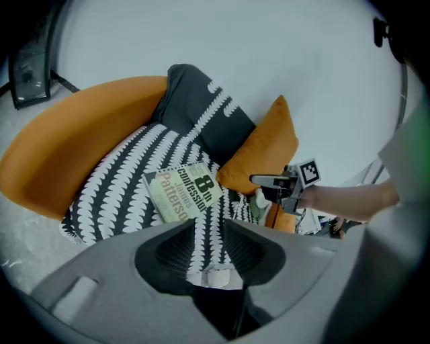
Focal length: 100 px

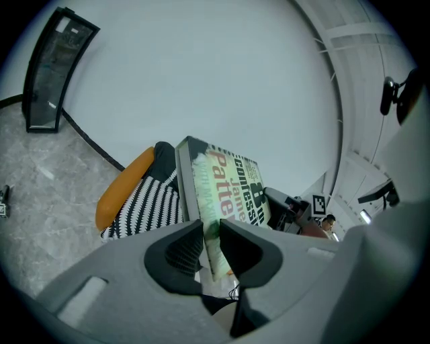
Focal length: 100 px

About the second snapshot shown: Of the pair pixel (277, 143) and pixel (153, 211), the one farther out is pixel (277, 143).
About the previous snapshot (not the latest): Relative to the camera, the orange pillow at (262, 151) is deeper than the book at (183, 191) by 5.2in.
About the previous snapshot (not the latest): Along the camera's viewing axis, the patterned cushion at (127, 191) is 8.4in out.
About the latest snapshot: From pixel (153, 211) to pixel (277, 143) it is 50.6in.
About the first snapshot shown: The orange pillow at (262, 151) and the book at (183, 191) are 14.4in apart.
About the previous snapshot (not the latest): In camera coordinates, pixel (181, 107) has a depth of 16.2in.
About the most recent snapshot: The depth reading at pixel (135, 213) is 19.2in.
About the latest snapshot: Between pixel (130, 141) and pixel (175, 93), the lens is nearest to pixel (175, 93).
